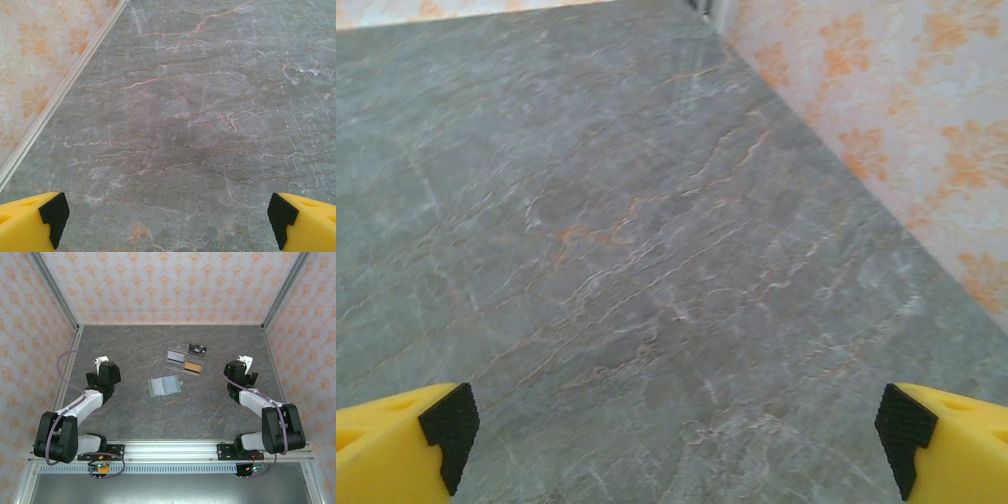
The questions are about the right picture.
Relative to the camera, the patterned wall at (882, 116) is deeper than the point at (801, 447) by 139 millimeters.
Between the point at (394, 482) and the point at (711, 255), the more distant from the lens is the point at (711, 255).
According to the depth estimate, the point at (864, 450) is 189 millimeters from the camera.
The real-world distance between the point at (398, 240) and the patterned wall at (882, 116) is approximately 348 millimeters.
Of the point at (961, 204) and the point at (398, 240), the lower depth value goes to the point at (398, 240).
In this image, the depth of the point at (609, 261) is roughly 231 millimeters.
